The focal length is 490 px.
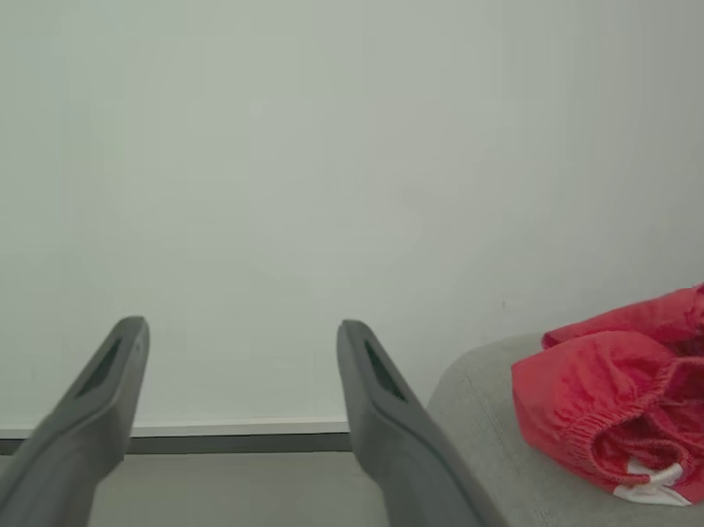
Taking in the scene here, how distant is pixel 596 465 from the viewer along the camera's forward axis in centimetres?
29.4

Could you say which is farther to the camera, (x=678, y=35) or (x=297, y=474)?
(x=297, y=474)

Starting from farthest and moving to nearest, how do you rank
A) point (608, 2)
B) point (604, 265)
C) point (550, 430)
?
point (604, 265) → point (608, 2) → point (550, 430)

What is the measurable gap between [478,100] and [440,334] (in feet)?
1.08

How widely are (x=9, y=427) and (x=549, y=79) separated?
1023 millimetres

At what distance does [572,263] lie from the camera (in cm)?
74.1

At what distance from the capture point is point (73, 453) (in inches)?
2.60

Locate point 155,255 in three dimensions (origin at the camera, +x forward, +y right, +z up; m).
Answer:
(0.688, -0.298, 0.015)

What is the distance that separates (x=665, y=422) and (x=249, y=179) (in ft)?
1.72

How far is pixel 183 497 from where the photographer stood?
72.0 cm

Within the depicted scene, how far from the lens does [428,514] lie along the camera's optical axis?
68 millimetres

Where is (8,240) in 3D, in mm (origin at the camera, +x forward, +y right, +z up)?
(660, -532, 41)

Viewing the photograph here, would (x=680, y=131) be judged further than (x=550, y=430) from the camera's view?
Yes

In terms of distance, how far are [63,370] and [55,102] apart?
0.44m

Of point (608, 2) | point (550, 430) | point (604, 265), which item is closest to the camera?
point (550, 430)

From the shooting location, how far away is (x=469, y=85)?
25.67 inches

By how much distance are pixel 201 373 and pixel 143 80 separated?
454 millimetres

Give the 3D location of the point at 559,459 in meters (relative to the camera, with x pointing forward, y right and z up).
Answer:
(0.324, 0.129, -0.125)

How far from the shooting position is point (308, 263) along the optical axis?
28.05 inches

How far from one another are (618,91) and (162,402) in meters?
0.79

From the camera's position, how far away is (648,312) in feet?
1.18

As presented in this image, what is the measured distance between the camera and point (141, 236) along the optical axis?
2.223 ft
